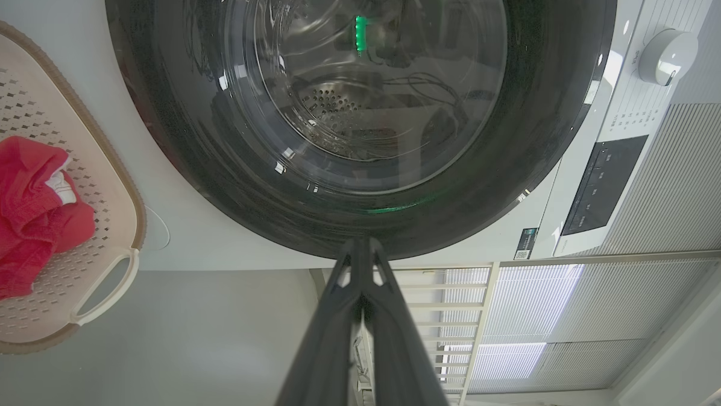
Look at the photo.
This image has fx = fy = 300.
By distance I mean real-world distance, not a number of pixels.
**Question:** What's the as-the-crow-flies distance from pixel <403, 233> to pixel <384, 221>?
**Answer:** 32 millimeters

**Question:** Of pixel <171, 365> and pixel <105, 236>, which sits deeper in the scene?
**Answer:** Pixel <171, 365>

**Question:** Along the viewing direction, how far away is pixel <115, 218>?
**Answer:** 411 millimeters

**Question:** What distance separates pixel <403, 233> from the camera?
**Answer:** 418 millimeters

**Question:** How far does pixel <103, 358> lie from the point of view of this shot?
**Answer:** 491 millimeters

**Question:** is pixel <384, 221> closer than 300 millimeters to the camera
Write 1 for yes and 0 for no.
**Answer:** 0

**Question:** Depth to pixel <181, 382>, please.
**Answer:** 690 millimeters

